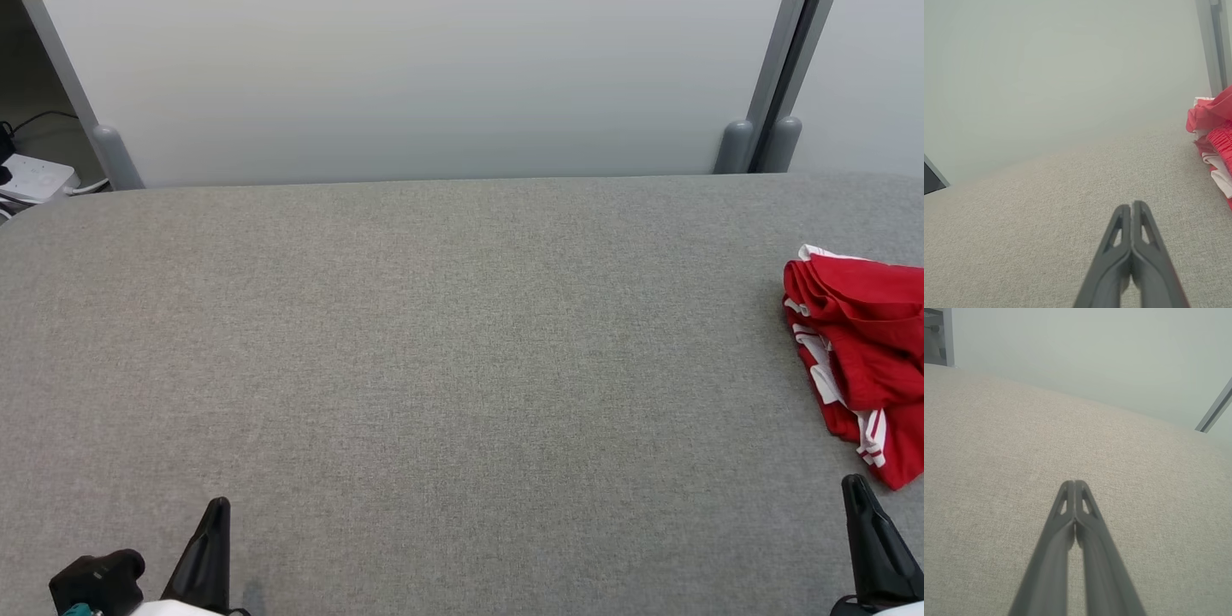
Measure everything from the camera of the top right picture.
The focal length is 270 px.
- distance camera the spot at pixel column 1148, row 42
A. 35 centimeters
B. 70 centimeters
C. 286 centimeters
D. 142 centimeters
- B
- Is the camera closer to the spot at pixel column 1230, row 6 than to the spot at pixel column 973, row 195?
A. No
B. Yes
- A
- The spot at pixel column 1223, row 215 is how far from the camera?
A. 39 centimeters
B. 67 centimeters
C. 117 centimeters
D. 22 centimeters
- D
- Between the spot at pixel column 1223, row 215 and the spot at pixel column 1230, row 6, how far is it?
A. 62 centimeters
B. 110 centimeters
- A
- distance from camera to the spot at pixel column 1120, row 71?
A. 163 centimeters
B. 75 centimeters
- B
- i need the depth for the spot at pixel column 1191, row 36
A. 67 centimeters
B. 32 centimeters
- A
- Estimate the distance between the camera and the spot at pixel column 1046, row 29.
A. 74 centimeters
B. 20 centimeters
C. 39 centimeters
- A
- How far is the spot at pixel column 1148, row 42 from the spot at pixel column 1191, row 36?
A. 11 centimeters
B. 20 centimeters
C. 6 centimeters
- A
